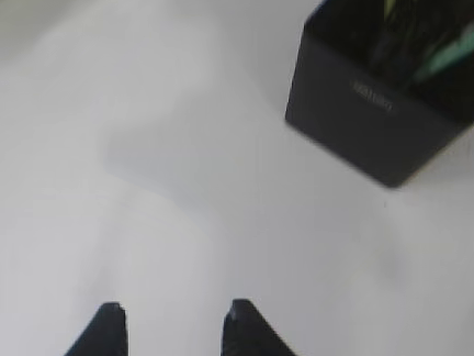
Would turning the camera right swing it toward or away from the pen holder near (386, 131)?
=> toward
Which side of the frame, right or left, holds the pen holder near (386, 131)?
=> right
